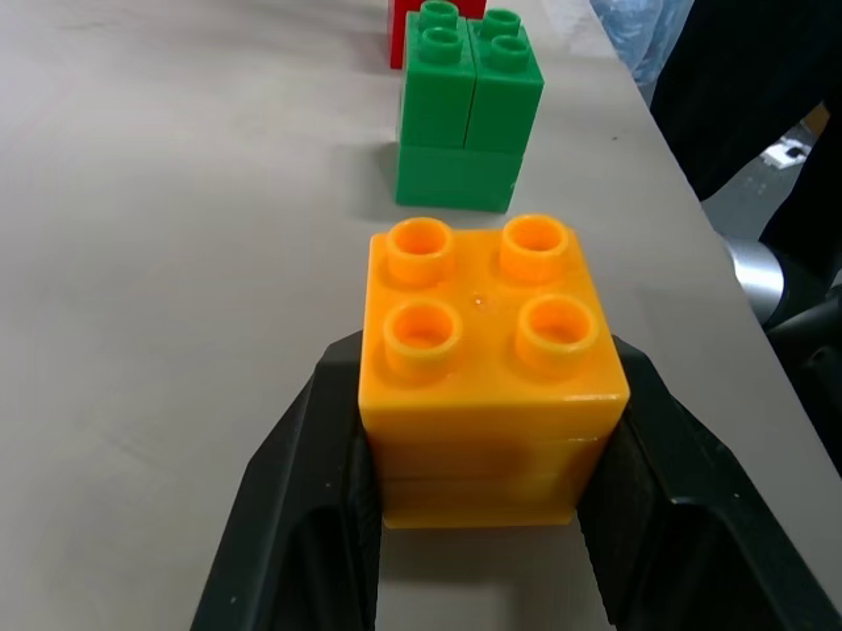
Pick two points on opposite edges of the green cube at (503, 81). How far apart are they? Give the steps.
True size: about 1.5 cm
Opposite edges: (476, 81), (542, 83)
Size in the image = sqrt((542 - 476)^2 + (83 - 81)^2) = 66 px
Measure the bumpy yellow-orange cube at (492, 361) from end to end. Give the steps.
True size: about 4.5 cm
Opposite edges: (489, 230), (497, 524)
Size in the image = sqrt((497 - 489)^2 + (524 - 230)^2) = 294 px
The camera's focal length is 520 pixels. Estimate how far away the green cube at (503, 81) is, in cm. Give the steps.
Distance from the camera = focal length * true size / size in the image = 520 * 1.5 / 66 = 11.8 cm
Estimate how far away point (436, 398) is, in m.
0.063
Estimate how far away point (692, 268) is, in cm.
13.4
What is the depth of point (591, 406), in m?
0.064
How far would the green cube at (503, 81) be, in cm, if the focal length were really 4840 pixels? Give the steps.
Distance from the camera = focal length * true size / size in the image = 4840 * 1.5 / 66 = 110.0 cm
